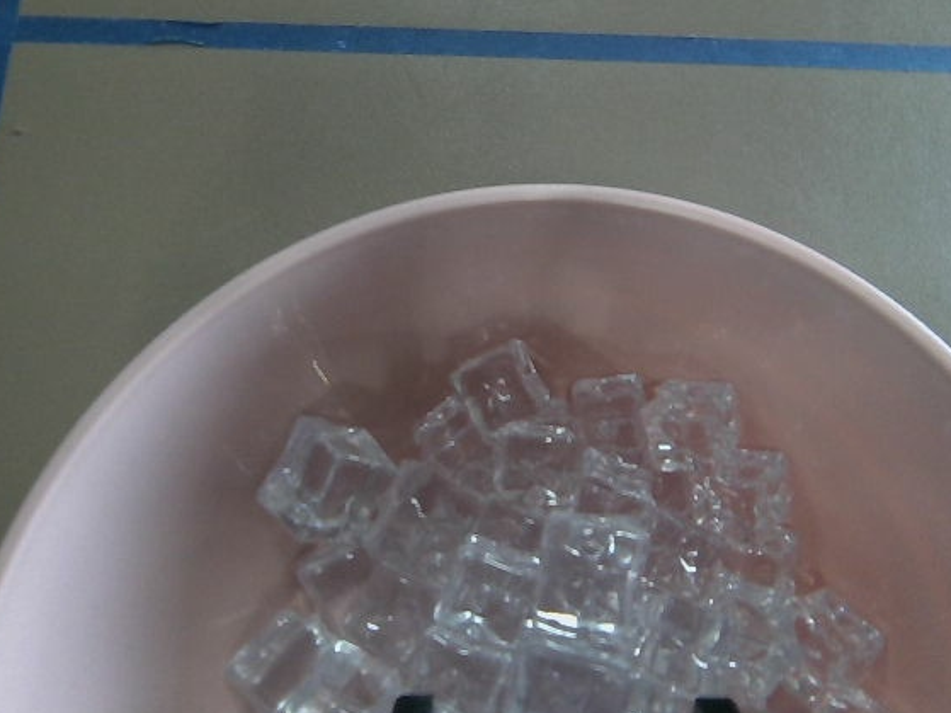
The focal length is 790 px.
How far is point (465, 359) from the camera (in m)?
0.206
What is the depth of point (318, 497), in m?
0.194
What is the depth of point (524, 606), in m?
0.175
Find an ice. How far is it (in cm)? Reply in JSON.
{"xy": [327, 484], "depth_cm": 19.5}
